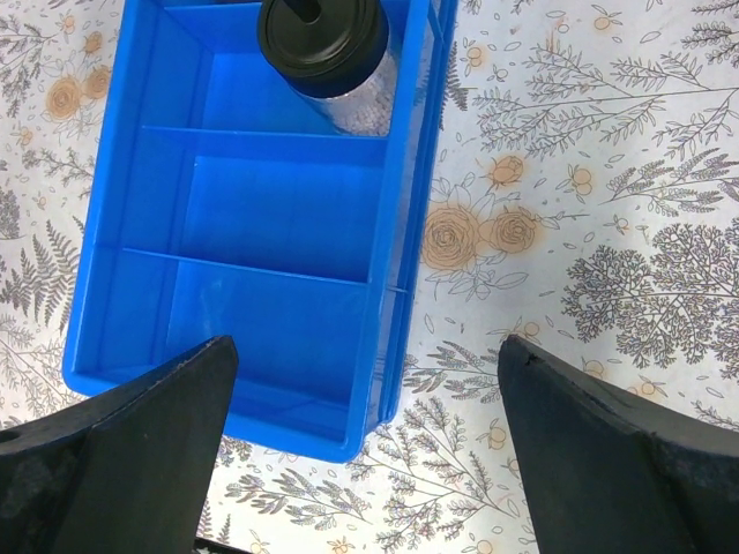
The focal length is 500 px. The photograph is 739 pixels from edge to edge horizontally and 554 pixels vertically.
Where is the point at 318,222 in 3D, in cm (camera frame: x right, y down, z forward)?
(-3.6, -3.8, 35.0)

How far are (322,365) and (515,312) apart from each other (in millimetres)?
132

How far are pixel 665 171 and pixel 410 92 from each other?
0.161 metres

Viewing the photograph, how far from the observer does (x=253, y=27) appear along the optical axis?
33.9cm

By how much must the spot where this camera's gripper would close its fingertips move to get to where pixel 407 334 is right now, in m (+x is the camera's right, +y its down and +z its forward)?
(0.026, 0.017, 0.177)

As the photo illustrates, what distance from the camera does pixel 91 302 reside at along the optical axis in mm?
308

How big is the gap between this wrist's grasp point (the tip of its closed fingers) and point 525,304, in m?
0.187

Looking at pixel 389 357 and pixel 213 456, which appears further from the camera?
pixel 389 357

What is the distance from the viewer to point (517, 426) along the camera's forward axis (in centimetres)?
12.9

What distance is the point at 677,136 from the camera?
0.291 metres

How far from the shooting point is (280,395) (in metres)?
0.333

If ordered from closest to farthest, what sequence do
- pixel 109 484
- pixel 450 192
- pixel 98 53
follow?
pixel 109 484 → pixel 450 192 → pixel 98 53

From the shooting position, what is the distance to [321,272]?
0.346 metres

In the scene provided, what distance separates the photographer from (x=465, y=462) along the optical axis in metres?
0.311

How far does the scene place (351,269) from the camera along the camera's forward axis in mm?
340

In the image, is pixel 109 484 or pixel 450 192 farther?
pixel 450 192

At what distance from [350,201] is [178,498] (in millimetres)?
260

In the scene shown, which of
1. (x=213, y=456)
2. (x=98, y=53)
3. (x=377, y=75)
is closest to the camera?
(x=213, y=456)

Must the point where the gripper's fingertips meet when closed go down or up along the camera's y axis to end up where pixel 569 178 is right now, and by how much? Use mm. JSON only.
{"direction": "up", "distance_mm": 81}

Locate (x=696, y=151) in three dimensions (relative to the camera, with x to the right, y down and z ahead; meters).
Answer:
(0.189, -0.072, 0.287)

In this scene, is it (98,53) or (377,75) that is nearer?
(377,75)

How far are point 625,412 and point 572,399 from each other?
11 mm

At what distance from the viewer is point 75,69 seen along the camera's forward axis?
0.438m

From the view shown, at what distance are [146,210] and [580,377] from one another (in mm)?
315

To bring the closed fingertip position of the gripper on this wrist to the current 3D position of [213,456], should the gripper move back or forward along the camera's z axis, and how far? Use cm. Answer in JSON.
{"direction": "back", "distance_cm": 2.1}

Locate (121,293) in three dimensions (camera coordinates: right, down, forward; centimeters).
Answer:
(-16.5, 1.1, 32.9)

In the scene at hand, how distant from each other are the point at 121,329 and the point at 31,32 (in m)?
0.325
